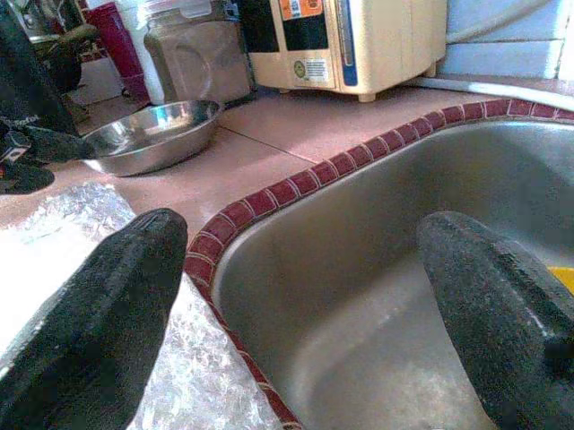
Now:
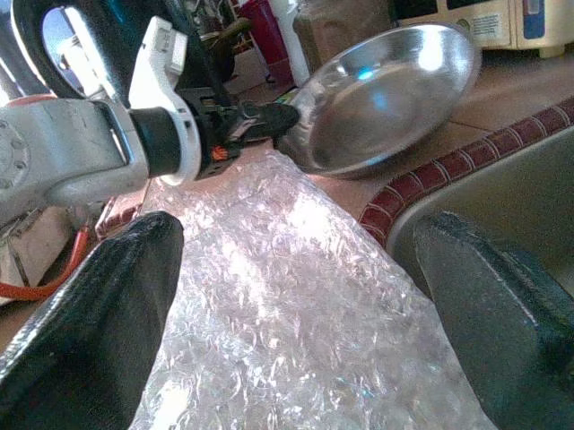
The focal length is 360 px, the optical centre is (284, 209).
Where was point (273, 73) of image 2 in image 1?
[128, 87]
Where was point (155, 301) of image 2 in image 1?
on the gripper
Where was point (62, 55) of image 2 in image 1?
out of view
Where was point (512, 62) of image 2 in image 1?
[340, 102]
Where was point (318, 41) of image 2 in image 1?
[169, 62]
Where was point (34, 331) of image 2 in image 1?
on the gripper
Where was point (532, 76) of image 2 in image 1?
[352, 117]
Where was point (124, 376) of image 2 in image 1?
on the gripper
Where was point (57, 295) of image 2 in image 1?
on the gripper
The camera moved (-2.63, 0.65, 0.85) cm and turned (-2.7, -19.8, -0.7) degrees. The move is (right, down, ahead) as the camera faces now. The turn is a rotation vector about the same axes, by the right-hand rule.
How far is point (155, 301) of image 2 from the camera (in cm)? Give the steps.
Match in image 1: it moves with the camera, so can't triangulate
Depth by eye: about 7.6 cm
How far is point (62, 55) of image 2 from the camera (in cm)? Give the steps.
Match in image 1: out of view, so can't triangulate
Depth by eye: about 45.0 cm
